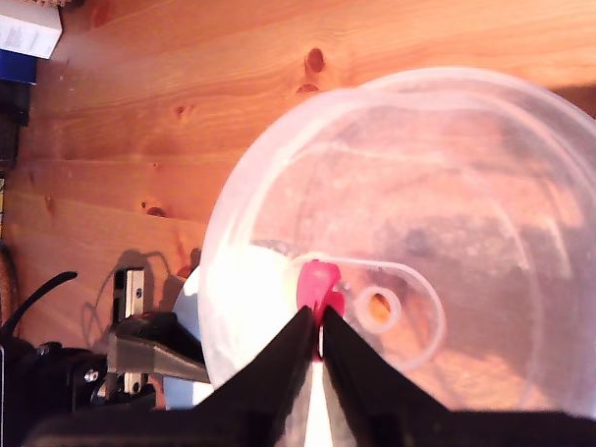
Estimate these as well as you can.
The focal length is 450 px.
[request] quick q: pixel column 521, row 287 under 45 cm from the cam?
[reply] Yes.
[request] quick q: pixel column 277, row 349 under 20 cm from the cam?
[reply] Yes.
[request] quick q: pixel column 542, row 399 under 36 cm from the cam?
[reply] Yes.
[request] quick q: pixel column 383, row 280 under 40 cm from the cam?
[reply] Yes.
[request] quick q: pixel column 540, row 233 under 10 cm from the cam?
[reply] No.
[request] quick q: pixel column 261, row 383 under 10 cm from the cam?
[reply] Yes.
